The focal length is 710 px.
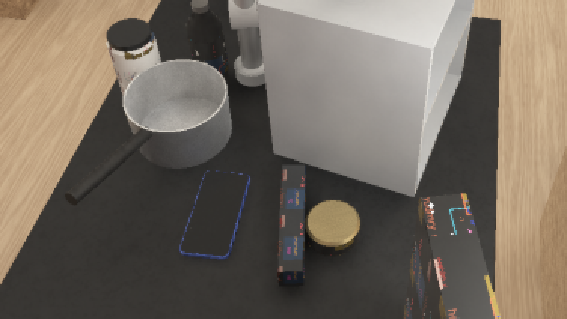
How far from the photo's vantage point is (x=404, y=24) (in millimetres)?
934

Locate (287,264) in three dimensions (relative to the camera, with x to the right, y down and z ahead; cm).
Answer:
(0.8, 15.0, 105.0)

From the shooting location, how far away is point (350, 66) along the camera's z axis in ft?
3.256

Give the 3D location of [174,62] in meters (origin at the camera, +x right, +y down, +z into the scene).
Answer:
(-0.189, -0.172, 1.262)

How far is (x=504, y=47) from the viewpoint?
2409 millimetres

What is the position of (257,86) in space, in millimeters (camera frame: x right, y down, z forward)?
(-48, -139, 1342)

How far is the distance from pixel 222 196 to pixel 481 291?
0.559 meters

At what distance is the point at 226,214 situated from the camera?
3.791 feet

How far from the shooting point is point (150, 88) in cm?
127.9

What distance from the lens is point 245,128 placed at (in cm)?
127.7

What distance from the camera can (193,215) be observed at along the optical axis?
3.801ft

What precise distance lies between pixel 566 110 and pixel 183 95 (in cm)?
141.0

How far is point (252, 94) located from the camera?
1.330m

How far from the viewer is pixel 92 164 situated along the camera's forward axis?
1.249 meters
